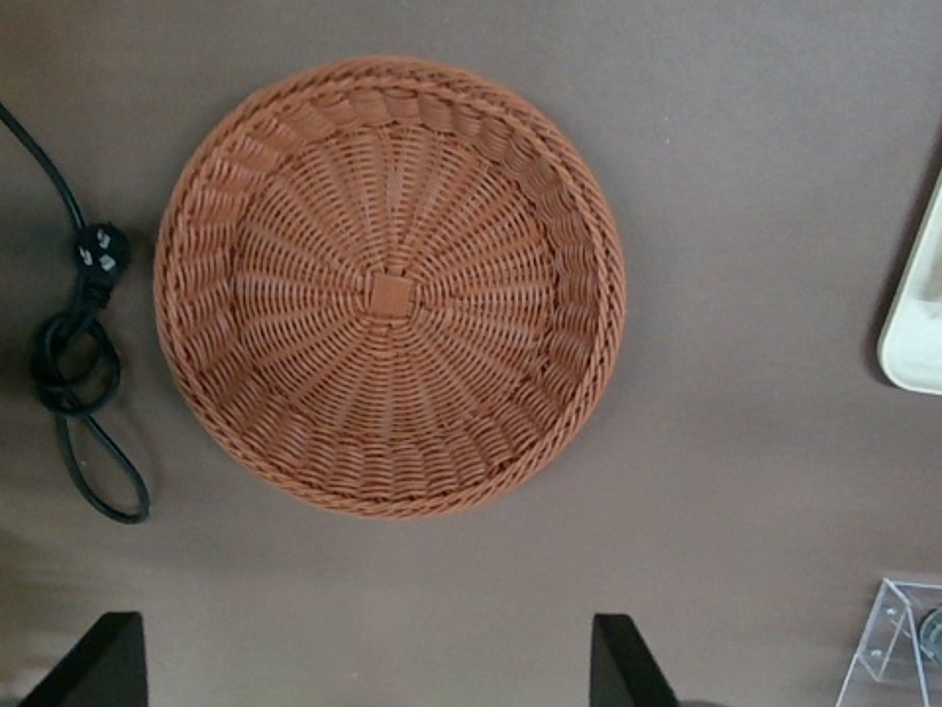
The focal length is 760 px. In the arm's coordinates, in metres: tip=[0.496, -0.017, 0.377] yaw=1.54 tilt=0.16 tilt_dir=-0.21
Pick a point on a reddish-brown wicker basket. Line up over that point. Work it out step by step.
Reddish-brown wicker basket: at (387, 287)
Where the gripper would land: (424, 287)
Error right in the picture ≈ -0.025 m
Error up in the picture ≈ 0.000 m
Picture right, in the arm's axes = (cos(yaw), sin(yaw)) = (cos(1.54), sin(1.54)) = (0.031, 1.000)
Picture up, in the arm's axes = (-sin(yaw), cos(yaw)) = (-1.000, 0.031)
Move = error right × picture right + error up × picture up = -0.025 × (0.031, 1.000) + 0.000 × (-1.000, 0.031) = (-0.001, -0.025) m
Goal = tip + move = (0.496, -0.017) + (-0.001, -0.025) = (0.495, -0.042) m
Length of the move = √((-0.001)² + (-0.025)²) = 0.025 m
Lined up before the move (within 0.02 m)? 0.025 ≥ 0.02, so no
